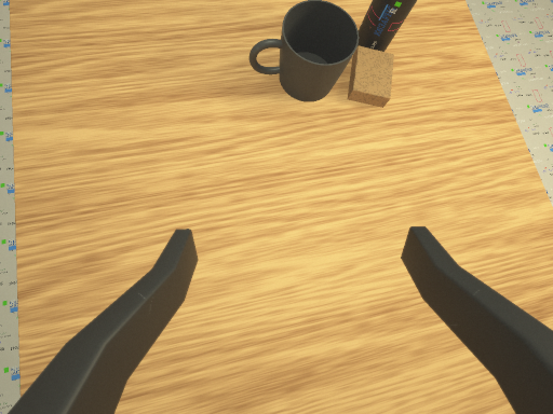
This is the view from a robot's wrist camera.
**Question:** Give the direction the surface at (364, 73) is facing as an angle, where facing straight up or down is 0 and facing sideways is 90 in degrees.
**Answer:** 0 degrees.

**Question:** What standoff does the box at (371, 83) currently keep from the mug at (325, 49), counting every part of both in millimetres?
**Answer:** 23 mm.

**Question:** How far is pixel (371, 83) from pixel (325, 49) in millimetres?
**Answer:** 84 mm.

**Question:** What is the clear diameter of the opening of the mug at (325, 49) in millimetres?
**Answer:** 92 mm.

